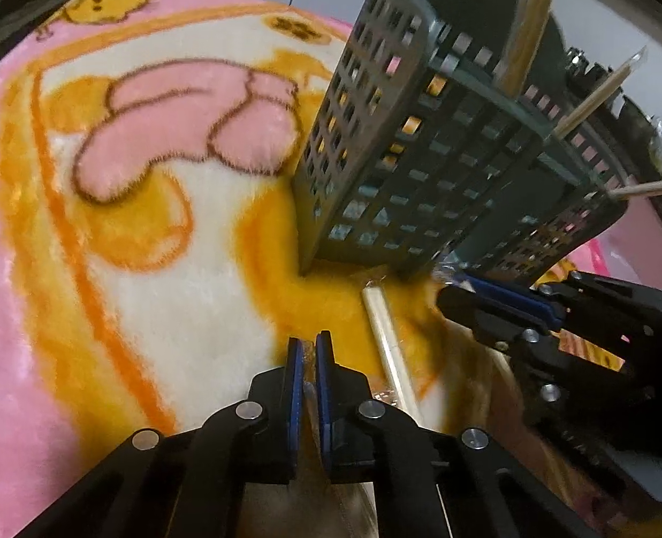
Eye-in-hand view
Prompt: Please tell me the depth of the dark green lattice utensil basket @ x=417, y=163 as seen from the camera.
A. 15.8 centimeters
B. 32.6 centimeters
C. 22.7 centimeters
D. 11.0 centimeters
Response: D.

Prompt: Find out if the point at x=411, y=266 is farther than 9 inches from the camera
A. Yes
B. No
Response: B.

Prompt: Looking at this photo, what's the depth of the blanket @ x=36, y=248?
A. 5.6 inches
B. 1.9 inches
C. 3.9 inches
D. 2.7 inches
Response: C.

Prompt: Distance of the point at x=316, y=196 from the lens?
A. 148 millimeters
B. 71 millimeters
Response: A.

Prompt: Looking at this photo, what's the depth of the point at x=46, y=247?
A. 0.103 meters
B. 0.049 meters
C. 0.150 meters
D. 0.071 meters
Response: A.

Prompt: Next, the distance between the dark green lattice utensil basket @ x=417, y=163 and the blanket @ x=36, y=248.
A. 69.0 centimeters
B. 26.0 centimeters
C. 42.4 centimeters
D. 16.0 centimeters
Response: D.

